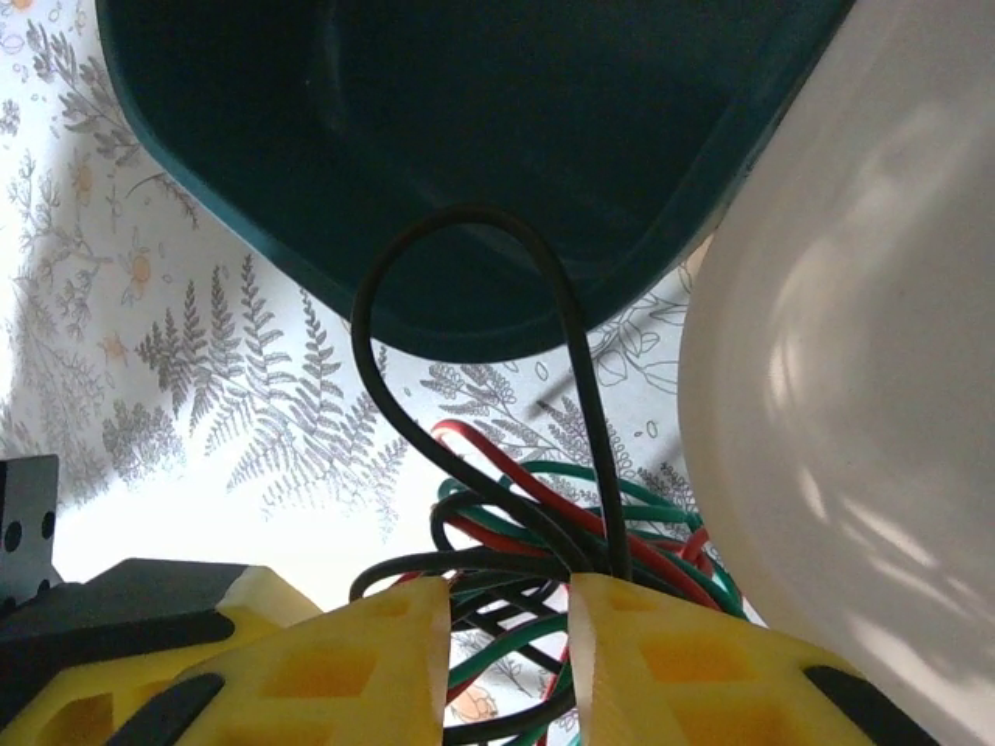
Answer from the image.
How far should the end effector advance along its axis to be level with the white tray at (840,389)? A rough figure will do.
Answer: Approximately 5 cm.
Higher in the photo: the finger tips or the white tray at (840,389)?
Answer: The white tray at (840,389) is higher in the photo.
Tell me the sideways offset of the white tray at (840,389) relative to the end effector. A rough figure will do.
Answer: Roughly 8 cm right for the white tray at (840,389).
